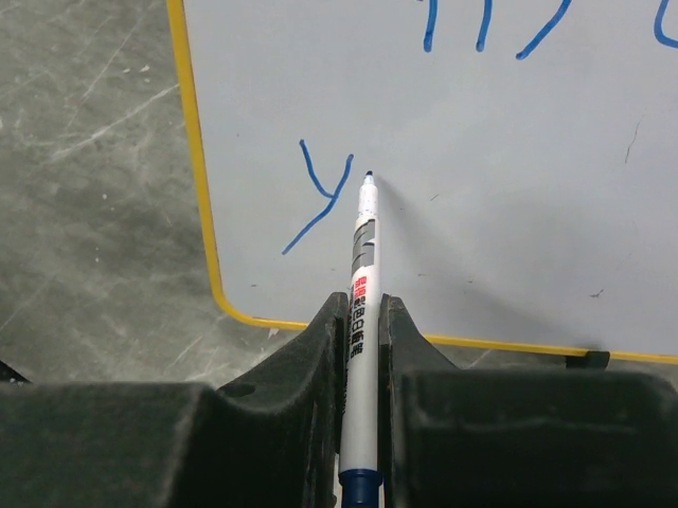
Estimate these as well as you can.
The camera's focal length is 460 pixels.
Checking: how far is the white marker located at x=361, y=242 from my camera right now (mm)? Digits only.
162
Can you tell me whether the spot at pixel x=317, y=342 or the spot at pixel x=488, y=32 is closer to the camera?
spot at pixel x=317, y=342
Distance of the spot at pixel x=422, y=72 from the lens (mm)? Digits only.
181
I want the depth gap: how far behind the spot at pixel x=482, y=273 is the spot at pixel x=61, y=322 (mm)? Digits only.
74
